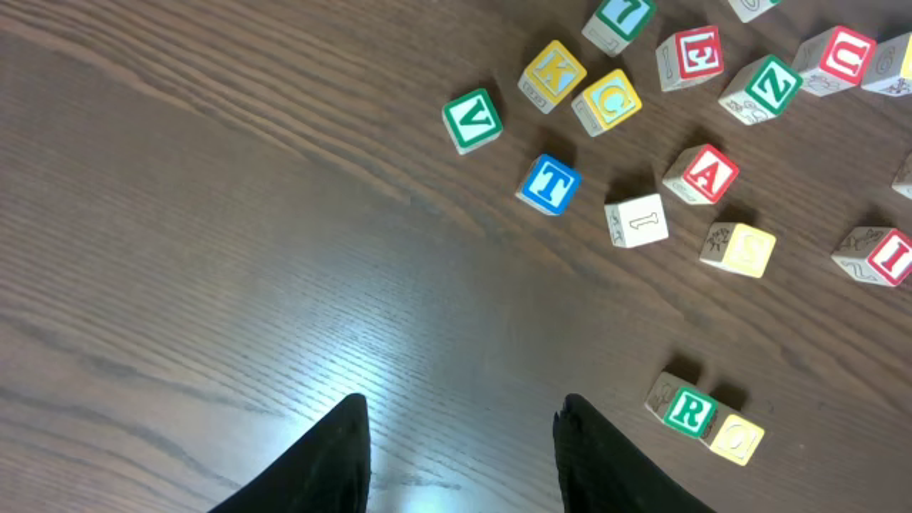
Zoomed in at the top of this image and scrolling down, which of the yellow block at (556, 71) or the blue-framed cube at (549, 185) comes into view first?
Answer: the yellow block
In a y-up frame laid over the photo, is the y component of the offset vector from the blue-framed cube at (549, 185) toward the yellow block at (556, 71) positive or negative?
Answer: positive
